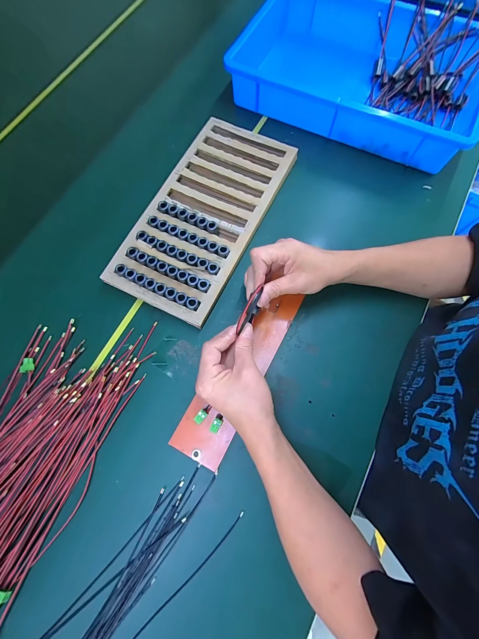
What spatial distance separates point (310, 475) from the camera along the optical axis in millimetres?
324

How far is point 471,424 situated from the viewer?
227mm

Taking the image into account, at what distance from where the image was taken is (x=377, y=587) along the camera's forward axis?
0.852 feet

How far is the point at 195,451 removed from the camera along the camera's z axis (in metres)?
0.359

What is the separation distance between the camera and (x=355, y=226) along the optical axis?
1.757 ft

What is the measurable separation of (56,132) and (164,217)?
294mm

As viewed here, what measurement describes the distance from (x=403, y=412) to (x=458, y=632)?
7.11 inches

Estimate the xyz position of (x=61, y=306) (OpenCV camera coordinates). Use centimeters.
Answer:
(-27.1, -2.0, 42.1)

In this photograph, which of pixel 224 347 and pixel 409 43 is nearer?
pixel 224 347

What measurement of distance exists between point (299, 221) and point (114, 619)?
63.9cm

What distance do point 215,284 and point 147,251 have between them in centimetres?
11.9

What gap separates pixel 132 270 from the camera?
0.419m

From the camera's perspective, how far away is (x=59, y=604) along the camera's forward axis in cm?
32.6

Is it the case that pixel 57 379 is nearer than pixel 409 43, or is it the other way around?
pixel 57 379

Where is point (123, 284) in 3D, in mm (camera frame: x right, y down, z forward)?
(-175, -53, 417)

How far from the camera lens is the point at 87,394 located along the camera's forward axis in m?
0.383

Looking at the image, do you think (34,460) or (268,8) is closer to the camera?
(34,460)

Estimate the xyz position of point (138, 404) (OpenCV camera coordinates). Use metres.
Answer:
(-0.141, 0.118, 0.386)

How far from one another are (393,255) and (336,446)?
0.267 meters

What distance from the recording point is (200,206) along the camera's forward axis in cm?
46.7

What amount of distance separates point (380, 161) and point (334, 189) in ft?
0.316
